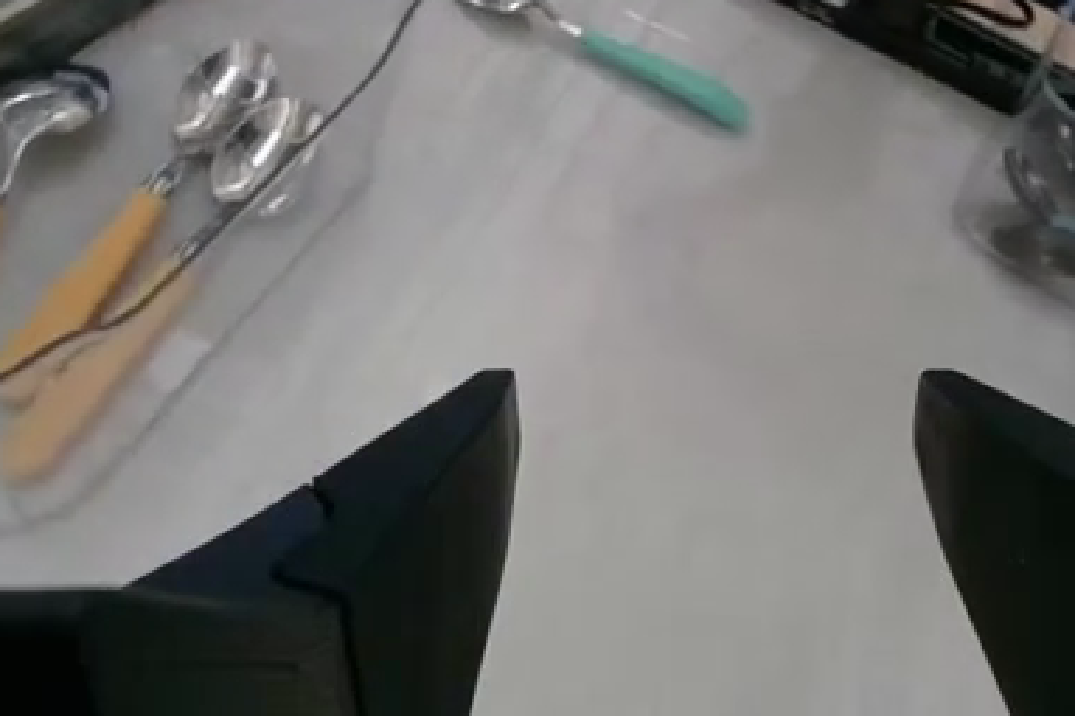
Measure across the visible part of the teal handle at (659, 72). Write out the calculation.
Actual size ≈ 11.2 cm
Opposite edges: (585, 34), (748, 117)
Apparent size = √((748 − 585)² + (117 − 34)²) = 183 px
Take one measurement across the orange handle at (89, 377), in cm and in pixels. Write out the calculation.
Actual size ≈ 10.0 cm
Opposite edges: (4, 479), (182, 269)
Apparent size = √((182 − 4)² + (479 − 269)²) = 275 px
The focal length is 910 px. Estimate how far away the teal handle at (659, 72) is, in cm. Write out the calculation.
Depth = focal length × actual size / apparent size = 910 × 11.2 / 183 = 55.7 cm
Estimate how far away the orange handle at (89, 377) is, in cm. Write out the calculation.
Depth = focal length × actual size / apparent size = 910 × 10.0 / 275 = 33.1 cm
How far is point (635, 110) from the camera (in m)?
0.54
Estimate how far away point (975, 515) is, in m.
0.09
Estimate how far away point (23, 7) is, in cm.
42.0
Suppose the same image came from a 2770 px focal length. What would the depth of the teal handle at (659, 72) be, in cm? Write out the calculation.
Depth = focal length × actual size / apparent size = 2770 × 11.2 / 183 = 169.5 cm
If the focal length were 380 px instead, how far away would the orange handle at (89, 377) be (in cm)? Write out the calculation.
Depth = focal length × actual size / apparent size = 380 × 10.0 / 275 = 13.8 cm
